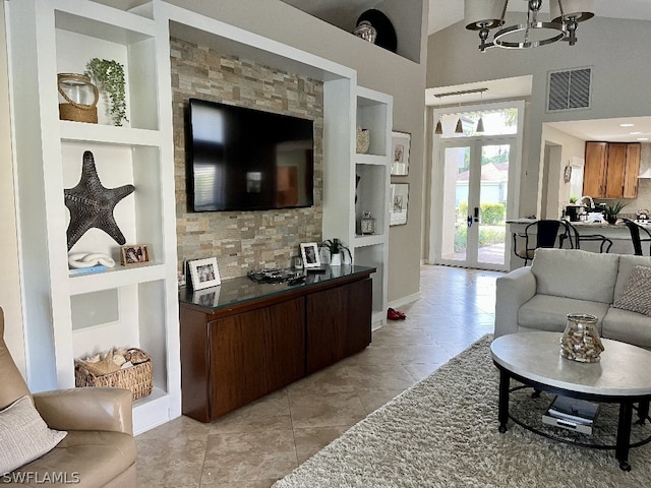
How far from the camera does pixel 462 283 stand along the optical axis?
725 cm

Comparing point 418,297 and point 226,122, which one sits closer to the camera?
point 226,122

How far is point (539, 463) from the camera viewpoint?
242cm

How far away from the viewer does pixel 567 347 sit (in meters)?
2.64

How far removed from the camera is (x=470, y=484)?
7.37 ft

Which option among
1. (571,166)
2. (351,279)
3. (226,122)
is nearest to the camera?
(226,122)

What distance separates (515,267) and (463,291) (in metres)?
0.99

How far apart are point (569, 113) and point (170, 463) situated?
6.77m

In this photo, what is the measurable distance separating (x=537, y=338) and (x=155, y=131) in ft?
8.44

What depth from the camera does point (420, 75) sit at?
5.71 meters

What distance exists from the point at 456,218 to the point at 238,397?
21.5 feet

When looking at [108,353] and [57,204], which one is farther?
[108,353]

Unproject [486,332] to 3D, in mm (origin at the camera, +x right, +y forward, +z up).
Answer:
(1567, 4727, -865)

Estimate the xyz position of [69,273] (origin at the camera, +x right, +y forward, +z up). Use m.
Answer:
(-1.28, 2.43, -0.15)

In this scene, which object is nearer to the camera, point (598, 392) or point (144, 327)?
point (598, 392)

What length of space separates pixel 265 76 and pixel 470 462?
301 cm

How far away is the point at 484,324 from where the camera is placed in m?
5.03

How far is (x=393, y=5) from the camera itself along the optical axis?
5.54m

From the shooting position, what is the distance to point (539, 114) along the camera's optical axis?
7.09 meters

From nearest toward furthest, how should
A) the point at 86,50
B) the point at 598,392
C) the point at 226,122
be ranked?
the point at 598,392 → the point at 86,50 → the point at 226,122

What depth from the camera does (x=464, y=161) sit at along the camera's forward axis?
8500 mm

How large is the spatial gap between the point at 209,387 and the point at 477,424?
1.57m

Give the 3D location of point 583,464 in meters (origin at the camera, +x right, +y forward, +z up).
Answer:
(1.28, 2.41, -1.09)
